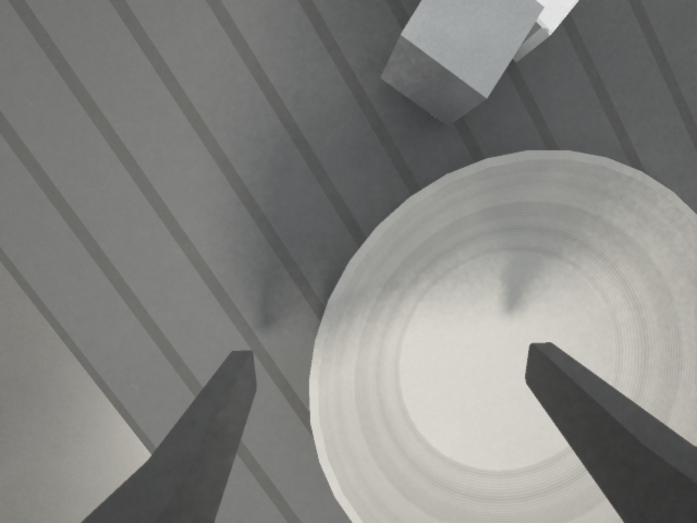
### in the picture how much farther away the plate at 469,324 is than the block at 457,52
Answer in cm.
3.8 centimetres.

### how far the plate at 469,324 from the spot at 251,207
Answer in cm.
9.7 centimetres.

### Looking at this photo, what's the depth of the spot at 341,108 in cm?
13.7 centimetres.

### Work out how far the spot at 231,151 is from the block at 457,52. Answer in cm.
8.3 centimetres.

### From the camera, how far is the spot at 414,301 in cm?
14.1 centimetres.

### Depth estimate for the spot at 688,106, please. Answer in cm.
15.0 centimetres.

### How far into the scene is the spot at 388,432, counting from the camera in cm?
14.1 centimetres.

